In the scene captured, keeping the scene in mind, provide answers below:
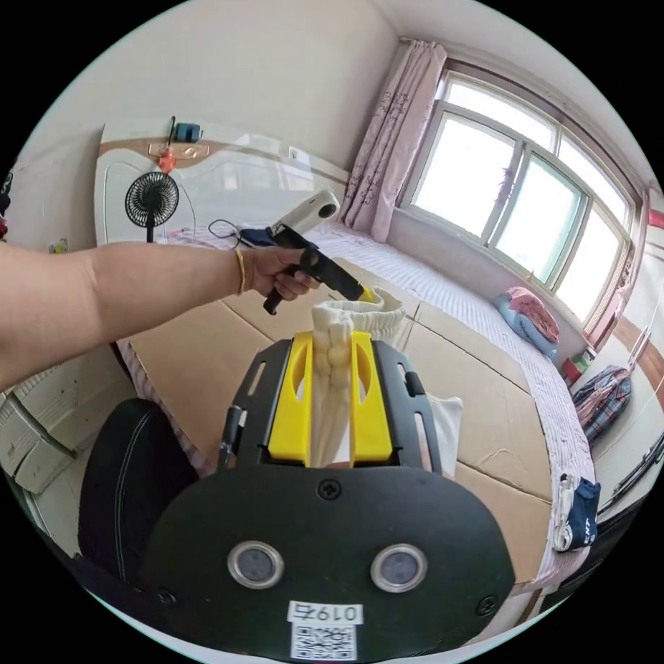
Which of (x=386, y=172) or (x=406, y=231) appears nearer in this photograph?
(x=386, y=172)

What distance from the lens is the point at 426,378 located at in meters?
0.73

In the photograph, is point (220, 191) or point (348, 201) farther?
point (348, 201)

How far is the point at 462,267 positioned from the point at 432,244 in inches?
22.68

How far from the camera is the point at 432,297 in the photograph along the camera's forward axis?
164.7cm

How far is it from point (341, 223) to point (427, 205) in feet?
4.88

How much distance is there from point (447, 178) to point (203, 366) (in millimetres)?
3917

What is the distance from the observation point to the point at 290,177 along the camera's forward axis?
1741 mm

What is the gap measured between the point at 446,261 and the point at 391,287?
204.4cm

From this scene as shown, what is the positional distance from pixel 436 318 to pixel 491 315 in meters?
1.49

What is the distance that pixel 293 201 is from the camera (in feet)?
6.43

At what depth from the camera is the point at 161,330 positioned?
509mm

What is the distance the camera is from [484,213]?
2.36m

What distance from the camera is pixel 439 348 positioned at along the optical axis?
3.123 feet

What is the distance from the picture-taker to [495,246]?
2.45 meters

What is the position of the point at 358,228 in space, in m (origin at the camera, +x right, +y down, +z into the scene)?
(0.427, -1.617, 2.894)

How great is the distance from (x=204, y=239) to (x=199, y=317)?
2.736 feet

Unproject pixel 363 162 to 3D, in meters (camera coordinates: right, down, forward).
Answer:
(0.495, -2.561, 2.397)

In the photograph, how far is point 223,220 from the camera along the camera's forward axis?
1335 mm

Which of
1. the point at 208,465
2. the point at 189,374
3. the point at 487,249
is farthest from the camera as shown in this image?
the point at 487,249

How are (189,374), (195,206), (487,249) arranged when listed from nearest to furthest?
(189,374) < (195,206) < (487,249)

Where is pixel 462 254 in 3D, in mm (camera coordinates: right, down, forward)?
(1972, -1177, 2540)
